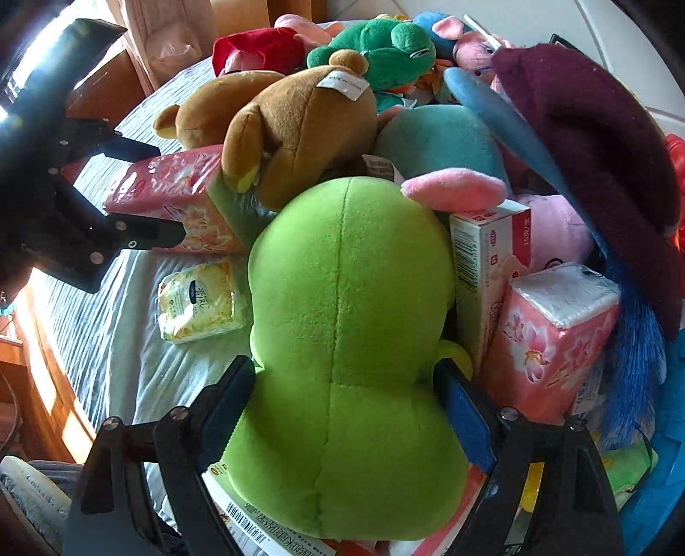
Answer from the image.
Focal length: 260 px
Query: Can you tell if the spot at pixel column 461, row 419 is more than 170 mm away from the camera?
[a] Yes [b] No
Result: b
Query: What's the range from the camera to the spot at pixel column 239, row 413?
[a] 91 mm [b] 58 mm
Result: a
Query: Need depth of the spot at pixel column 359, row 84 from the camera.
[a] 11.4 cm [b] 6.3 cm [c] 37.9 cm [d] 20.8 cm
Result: a
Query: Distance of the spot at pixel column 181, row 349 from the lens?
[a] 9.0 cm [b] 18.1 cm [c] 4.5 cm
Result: b
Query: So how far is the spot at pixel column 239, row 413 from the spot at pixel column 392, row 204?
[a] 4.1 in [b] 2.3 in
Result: a
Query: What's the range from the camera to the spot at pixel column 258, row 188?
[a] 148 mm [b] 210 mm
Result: a
